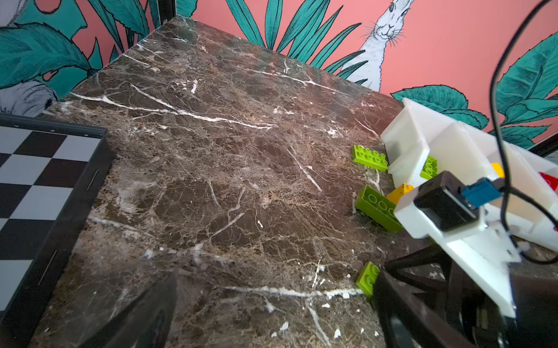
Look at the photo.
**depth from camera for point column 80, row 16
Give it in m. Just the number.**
0.295

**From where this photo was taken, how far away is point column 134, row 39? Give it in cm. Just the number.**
42.9

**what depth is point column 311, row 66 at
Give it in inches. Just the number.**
21.2

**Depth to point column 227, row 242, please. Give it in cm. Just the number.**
21.9

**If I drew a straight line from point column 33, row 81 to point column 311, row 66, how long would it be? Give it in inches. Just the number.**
20.8

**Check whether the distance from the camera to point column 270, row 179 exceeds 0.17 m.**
yes

